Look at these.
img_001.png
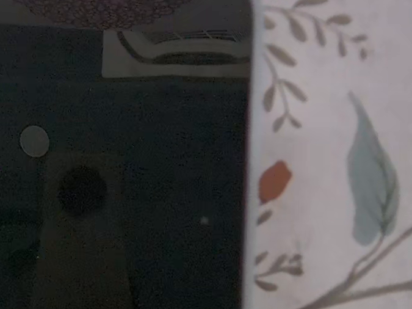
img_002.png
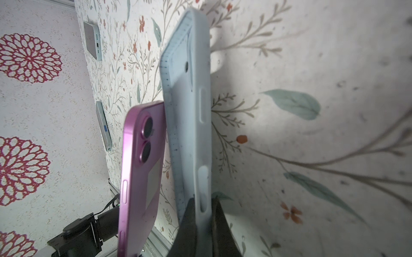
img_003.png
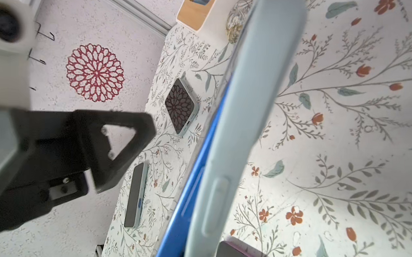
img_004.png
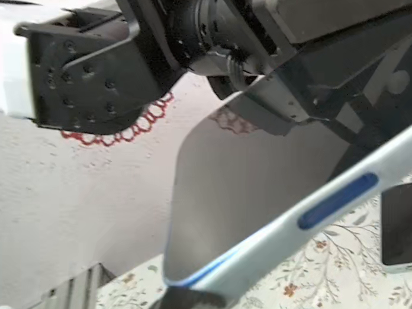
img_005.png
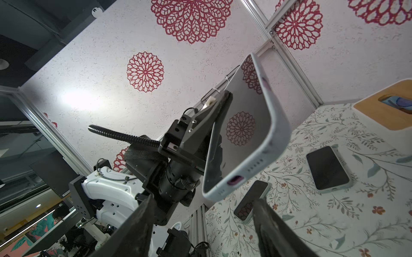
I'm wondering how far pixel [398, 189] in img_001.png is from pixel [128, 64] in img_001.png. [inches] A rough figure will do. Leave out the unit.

3

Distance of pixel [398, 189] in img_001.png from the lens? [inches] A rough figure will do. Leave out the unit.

5

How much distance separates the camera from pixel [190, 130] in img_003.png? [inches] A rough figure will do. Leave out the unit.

17

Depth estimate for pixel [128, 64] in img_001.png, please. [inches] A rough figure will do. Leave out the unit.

4

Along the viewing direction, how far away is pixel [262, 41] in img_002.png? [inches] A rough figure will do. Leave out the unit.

3

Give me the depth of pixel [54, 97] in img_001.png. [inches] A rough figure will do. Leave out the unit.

3

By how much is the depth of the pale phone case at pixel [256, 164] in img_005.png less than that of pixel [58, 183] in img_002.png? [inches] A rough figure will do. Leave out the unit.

19

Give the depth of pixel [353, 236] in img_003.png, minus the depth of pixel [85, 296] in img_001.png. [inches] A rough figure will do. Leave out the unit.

3

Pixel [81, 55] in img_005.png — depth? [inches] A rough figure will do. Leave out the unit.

25

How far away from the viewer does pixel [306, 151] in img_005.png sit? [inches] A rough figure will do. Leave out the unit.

20

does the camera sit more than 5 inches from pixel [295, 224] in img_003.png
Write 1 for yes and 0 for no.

1

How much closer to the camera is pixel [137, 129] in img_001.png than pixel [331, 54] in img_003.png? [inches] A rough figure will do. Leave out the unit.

6

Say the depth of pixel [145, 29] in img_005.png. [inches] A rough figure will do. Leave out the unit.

26

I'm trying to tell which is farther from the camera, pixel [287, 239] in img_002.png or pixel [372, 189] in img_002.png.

pixel [287, 239] in img_002.png

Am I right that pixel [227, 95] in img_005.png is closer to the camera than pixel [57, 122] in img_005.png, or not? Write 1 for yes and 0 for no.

1

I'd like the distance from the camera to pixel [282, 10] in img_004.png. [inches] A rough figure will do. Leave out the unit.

5

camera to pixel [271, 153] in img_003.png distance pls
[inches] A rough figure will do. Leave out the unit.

10

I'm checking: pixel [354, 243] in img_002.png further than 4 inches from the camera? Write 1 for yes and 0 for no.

0

